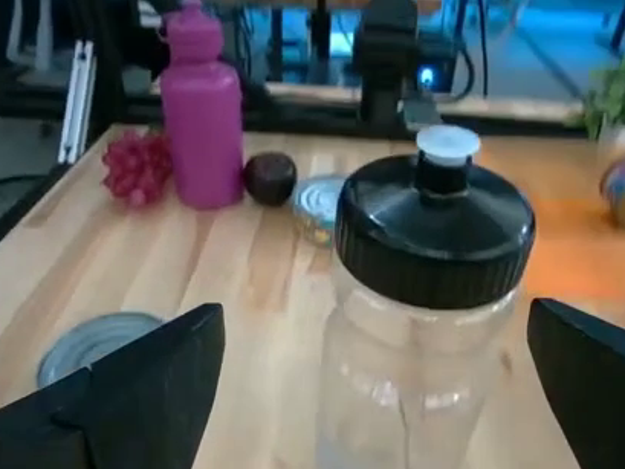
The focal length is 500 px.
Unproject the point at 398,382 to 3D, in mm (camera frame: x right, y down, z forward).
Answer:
(31, 53, 175)

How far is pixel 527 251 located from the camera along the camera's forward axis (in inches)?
6.09

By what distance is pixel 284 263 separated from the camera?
457mm

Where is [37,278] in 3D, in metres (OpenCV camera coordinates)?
(-0.233, 0.038, 0.434)

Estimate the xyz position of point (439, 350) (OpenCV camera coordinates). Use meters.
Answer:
(0.042, 0.038, 0.162)

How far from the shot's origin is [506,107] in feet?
2.474

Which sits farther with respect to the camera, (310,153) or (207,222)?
(310,153)

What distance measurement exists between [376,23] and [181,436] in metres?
0.577

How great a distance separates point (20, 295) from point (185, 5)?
280 mm

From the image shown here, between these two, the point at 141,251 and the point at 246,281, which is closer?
the point at 246,281

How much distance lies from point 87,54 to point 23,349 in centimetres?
39.4

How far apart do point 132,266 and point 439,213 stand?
0.359 m

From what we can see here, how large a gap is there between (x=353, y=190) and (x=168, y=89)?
1.136ft

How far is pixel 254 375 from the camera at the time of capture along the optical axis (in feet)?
1.169

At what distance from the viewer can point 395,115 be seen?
25.78 inches

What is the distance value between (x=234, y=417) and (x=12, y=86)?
0.634m

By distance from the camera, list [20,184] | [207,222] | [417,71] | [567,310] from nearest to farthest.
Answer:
[567,310], [207,222], [417,71], [20,184]

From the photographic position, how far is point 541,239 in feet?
1.619

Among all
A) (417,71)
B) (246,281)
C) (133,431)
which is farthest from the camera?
(417,71)

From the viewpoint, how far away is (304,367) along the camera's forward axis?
0.362 m

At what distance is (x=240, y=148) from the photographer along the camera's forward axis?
1.690 ft

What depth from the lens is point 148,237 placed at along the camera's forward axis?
1.584 ft

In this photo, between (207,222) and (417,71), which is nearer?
(207,222)
